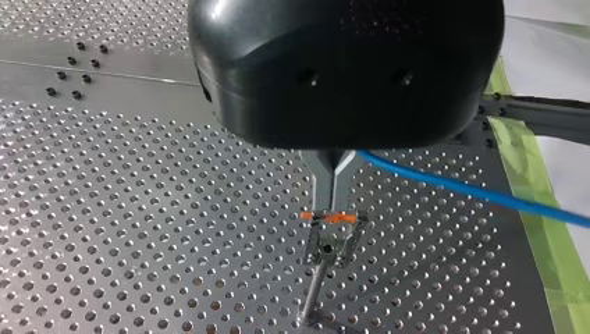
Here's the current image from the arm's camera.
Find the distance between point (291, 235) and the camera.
42.2 cm
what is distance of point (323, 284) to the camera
39.1 cm
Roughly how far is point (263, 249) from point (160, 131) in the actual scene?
19.0 cm
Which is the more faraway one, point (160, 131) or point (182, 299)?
point (160, 131)
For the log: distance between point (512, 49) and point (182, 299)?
59.9 cm
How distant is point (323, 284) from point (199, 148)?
20.5 cm
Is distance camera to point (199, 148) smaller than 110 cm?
yes
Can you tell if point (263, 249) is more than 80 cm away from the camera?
no
